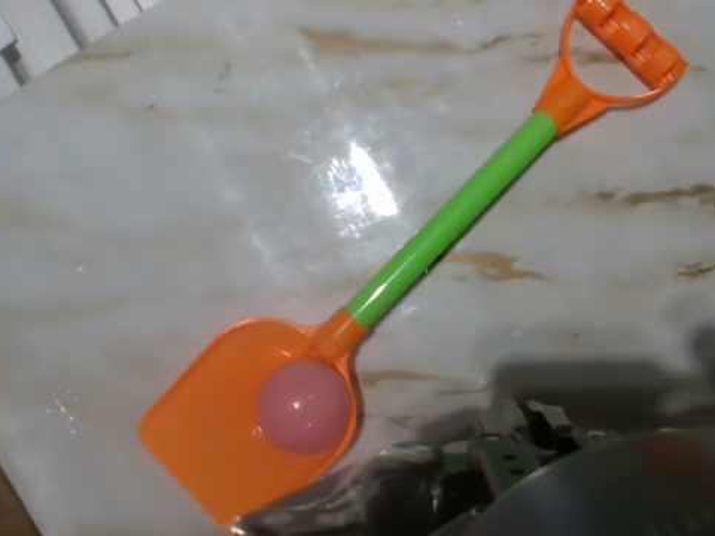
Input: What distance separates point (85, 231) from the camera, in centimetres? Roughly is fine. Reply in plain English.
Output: Looking through the camera, point (85, 231) is about 44 cm away.
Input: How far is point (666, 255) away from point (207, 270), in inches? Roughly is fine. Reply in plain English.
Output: Point (666, 255) and point (207, 270) are 11 in apart.
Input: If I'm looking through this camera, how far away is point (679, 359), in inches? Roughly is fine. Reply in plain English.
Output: In camera coordinates, point (679, 359) has a depth of 16 in.
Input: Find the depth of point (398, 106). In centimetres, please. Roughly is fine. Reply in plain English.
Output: In camera coordinates, point (398, 106) has a depth of 42 cm.
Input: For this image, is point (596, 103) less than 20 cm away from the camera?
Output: no
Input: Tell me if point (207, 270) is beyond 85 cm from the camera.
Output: no
